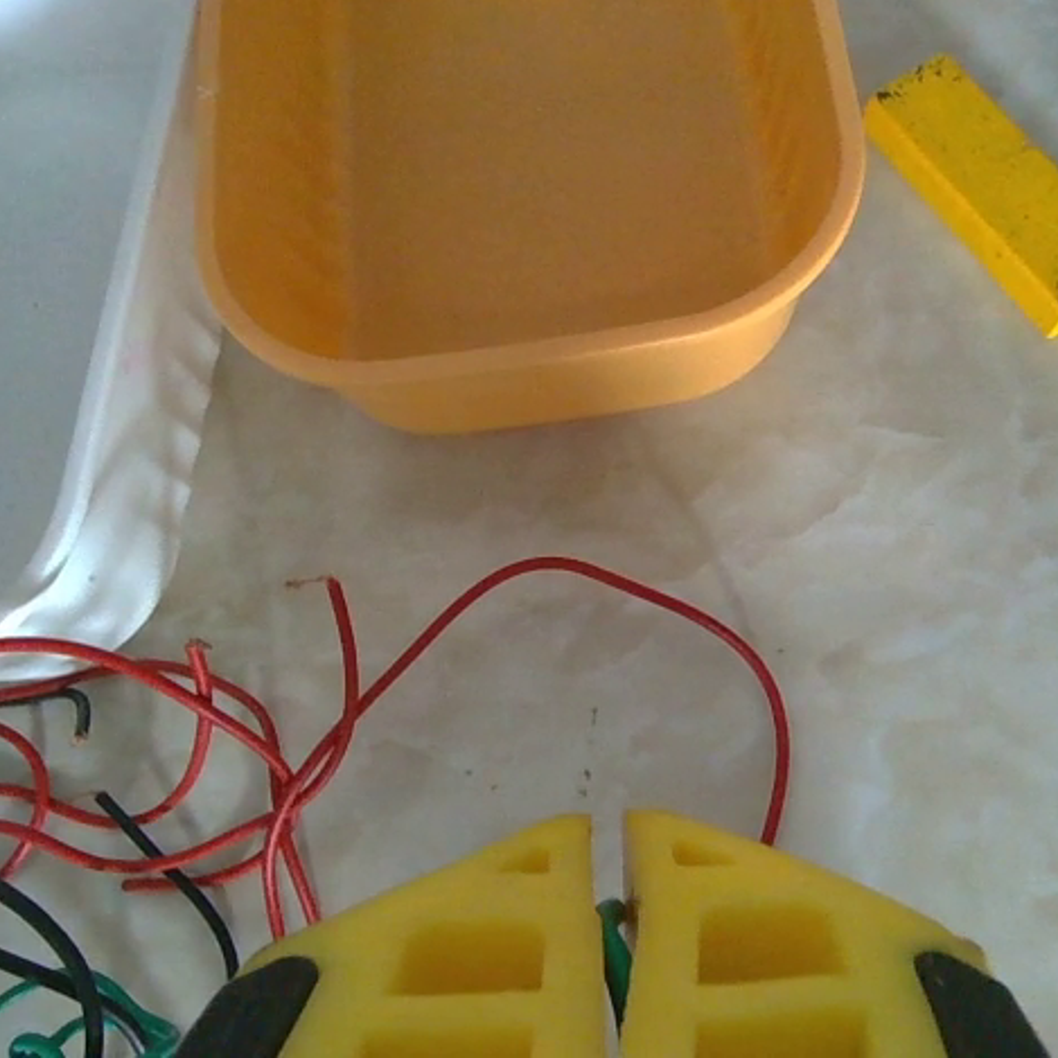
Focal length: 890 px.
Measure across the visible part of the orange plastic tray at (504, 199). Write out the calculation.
True size ≈ 15.8 cm
Edge pixels: (201, 204), (856, 204)
Apparent size = 856 - 201 = 655 px
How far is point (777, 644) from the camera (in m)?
0.239
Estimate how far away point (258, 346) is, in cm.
20.7
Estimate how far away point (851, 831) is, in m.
0.223
